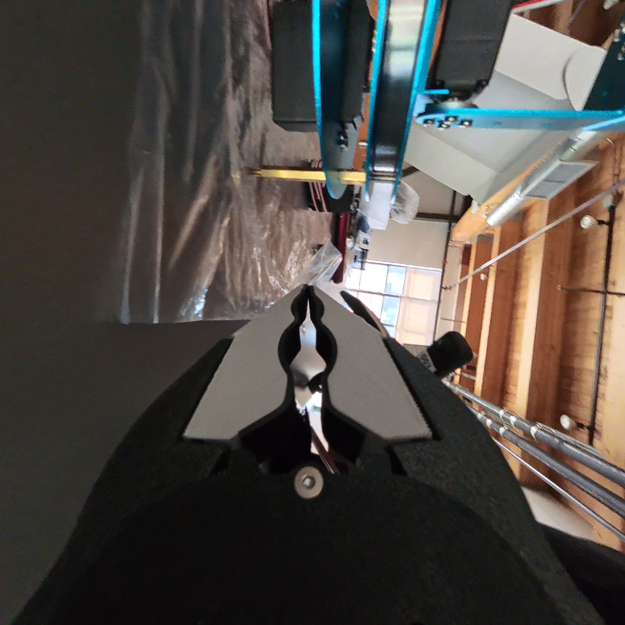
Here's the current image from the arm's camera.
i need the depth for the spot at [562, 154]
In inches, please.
101.3in.

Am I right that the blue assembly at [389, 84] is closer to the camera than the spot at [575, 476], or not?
Yes.

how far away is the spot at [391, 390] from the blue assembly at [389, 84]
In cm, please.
9.4cm.

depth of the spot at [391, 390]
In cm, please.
7.5cm.

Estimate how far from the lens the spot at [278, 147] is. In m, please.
0.164m.

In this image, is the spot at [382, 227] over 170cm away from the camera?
No.

